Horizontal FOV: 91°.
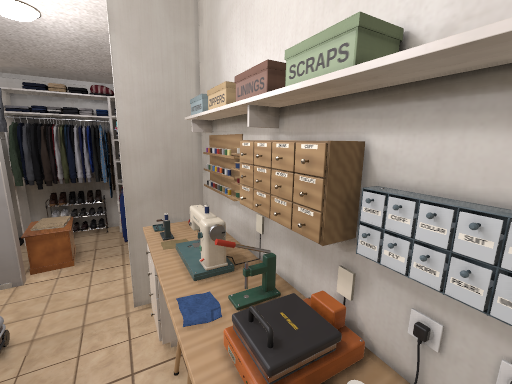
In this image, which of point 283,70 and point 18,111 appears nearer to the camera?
point 283,70

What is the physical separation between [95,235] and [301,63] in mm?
4464

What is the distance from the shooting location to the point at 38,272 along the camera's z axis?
9.597ft

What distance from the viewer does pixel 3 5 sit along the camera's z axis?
1859 millimetres

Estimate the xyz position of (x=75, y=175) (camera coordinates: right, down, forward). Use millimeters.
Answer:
(-2619, -239, 3631)

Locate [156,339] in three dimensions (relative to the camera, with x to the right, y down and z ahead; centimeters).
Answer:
(-79.0, 117.1, 198.7)

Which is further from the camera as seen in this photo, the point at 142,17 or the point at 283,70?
the point at 142,17

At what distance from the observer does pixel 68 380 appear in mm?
1639

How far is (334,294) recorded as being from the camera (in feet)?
3.325

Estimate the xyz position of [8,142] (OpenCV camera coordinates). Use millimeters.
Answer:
(-3342, -668, 3378)

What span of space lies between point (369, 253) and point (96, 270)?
328.5cm

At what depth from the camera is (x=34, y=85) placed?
3.406 meters

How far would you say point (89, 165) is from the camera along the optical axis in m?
3.688

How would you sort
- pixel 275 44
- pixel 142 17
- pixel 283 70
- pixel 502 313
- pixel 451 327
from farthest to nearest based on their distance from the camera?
pixel 142 17
pixel 275 44
pixel 283 70
pixel 451 327
pixel 502 313

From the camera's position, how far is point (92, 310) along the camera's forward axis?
2311mm

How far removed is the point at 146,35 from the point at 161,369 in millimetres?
2512

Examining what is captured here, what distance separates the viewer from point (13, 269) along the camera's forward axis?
2.625 m

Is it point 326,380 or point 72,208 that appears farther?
point 72,208

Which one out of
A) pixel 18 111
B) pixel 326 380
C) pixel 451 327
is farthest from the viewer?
pixel 18 111

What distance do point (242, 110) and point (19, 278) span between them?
3080 millimetres

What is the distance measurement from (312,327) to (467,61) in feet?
2.628

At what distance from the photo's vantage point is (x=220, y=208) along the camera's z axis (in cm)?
208.7

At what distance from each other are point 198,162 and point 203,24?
1.160 metres
